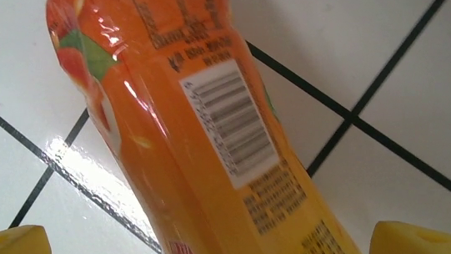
Lateral shift needed to align the end effector with the tiles at pixel column 402, row 16?
[a] right 0.081 m
[b] left 0.081 m
[a] right 0.081 m
What's the remaining forward stroke to the tiles at pixel column 402, row 16?
[a] 0.073 m
[b] 0.106 m
[a] 0.073 m
Wrist camera view: which way, up or down, to aim the gripper at the tiles at pixel column 402, row 16?
[a] down
[b] up
[b] up
